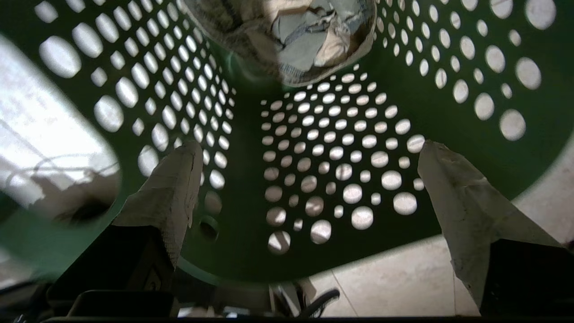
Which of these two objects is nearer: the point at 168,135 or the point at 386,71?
the point at 168,135

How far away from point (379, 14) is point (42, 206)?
0.69 meters

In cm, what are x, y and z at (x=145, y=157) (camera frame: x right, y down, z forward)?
(-10.7, -0.4, 21.7)

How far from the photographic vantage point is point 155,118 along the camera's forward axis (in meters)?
0.24

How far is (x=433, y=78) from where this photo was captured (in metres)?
0.29

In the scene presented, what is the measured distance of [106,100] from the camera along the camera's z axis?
0.648 feet

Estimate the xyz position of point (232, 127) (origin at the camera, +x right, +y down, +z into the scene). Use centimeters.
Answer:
(-7.2, -4.5, 37.5)

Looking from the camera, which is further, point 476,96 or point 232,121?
point 232,121

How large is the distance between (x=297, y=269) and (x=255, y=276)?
0.03 m

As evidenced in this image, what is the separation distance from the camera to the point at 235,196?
0.973 feet

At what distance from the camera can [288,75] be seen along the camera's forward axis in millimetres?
437

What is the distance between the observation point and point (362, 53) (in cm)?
41.8

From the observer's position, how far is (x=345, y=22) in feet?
1.31

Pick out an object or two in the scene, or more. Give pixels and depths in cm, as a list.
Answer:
- grey garment (296, 40): 41.3 cm

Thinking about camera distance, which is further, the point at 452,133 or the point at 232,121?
the point at 232,121

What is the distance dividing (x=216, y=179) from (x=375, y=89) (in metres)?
0.23

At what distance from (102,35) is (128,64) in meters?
0.03

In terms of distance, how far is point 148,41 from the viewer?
0.25 m
